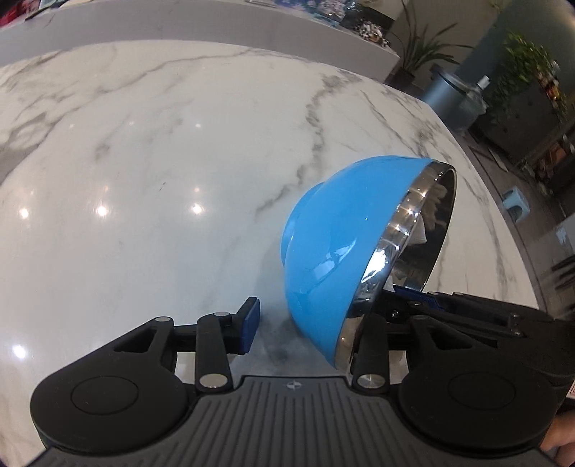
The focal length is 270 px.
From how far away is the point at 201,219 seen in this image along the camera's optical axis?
7.39 inches

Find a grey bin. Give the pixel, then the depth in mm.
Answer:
[453, 97], 1328 mm

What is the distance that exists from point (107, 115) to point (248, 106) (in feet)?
0.514

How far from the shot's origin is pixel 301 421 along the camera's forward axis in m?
0.046

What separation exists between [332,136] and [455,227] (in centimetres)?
20.0

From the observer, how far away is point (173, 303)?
152mm

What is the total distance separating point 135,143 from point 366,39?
59.79 inches

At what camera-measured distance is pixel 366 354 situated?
7.0cm

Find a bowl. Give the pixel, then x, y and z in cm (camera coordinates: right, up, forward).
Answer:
(331, 258), at (1.4, -0.7, 9.4)

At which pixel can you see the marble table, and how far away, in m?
(144, 161), 0.192 m

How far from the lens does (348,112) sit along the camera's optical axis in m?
0.349

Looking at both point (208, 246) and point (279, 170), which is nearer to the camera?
point (208, 246)

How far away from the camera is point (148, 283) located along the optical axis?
152 mm

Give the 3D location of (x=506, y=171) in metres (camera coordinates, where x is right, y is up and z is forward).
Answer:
(2.232, 0.710, 2.080)

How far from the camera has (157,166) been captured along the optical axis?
194mm

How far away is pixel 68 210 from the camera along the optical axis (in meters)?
0.147

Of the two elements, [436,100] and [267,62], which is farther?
[436,100]

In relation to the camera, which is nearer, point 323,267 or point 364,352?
point 364,352

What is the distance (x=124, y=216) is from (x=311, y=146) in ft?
0.647

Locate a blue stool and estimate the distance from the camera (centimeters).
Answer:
[518, 204], 143.8 centimeters

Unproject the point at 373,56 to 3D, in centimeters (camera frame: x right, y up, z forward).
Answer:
(46.1, 104.6, 122.0)
